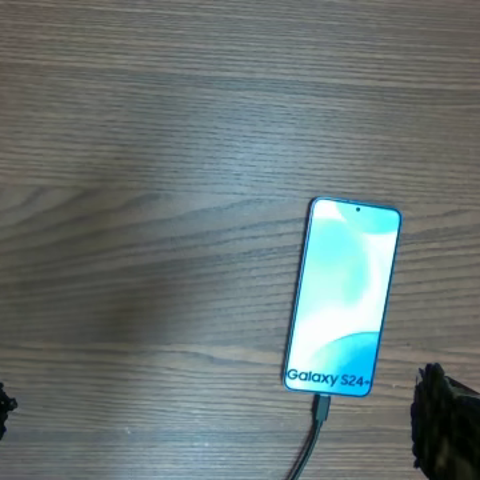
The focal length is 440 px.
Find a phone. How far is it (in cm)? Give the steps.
Location: (354, 228)
Edge pixels: (326, 394), (357, 203)
Apparent size = √((357 - 326)² + (394 - 203)²) = 193 px
Actual size ≈ 15.7 cm
Depth = focal length · actual size / apparent size = 440 · 15.7 / 193 = 35.8 cm
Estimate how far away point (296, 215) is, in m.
0.346
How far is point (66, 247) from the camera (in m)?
0.332
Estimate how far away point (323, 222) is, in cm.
34.0
